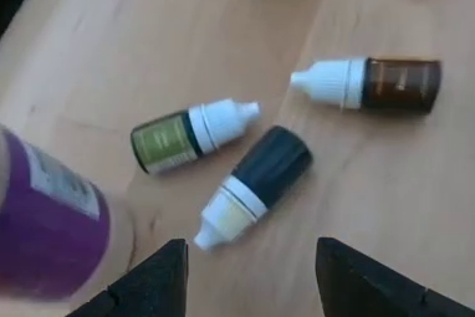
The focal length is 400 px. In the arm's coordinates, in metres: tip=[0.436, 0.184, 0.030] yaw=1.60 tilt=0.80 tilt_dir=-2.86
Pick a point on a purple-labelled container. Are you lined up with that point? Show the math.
Purple-labelled container: at (16, 218)
Spot straight below the gripper: (263, 272)
Error right in the image ≈ -0.050 m
Error up in the image ≈ 0.003 m
Image right, in the arm's axes = (cos(yaw), sin(yaw)) = (cos(1.60), sin(1.60)) = (-0.029, 1.000)
Image up, in the arm's axes = (-sin(yaw), cos(yaw)) = (-1.000, -0.029)
Move = error right · image right + error up · image up = -0.050 · (-0.029, 1.000) + 0.003 · (-1.000, -0.029) = (-0.002, -0.050) m
Goal = tip + move = (0.436, 0.184) + (-0.002, -0.050) = (0.434, 0.134) m
Distance to move = √((-0.002)² + (-0.050)²) = 0.050 m
Lined up (within 0.02 m)? 0.050 ≥ 0.02, so no
